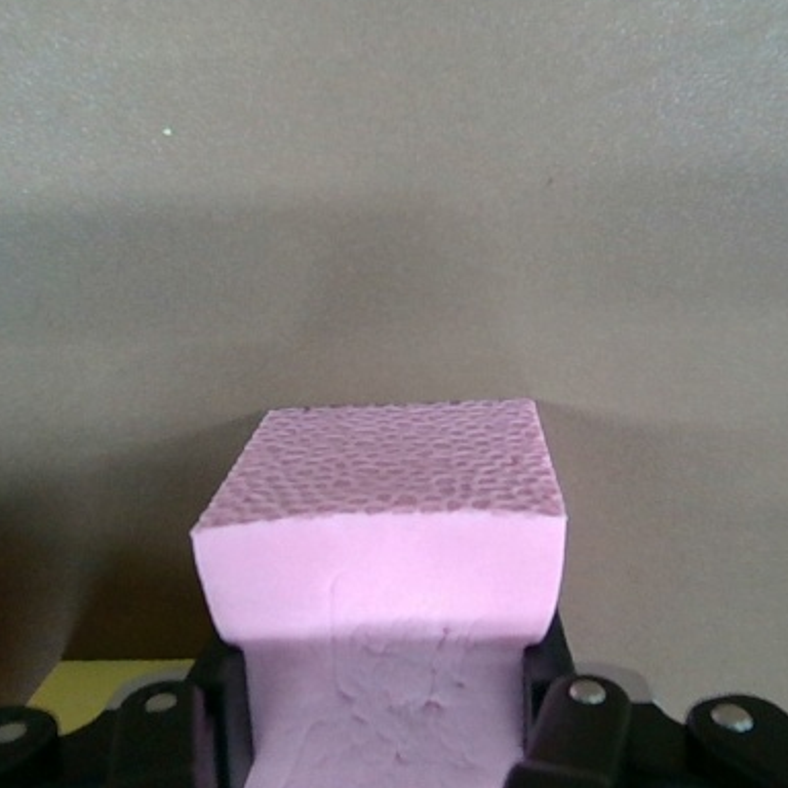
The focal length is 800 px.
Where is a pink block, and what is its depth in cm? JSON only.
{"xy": [380, 546], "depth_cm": 12.0}
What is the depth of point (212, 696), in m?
0.121
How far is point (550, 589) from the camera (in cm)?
12.2
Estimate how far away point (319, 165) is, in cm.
16.9
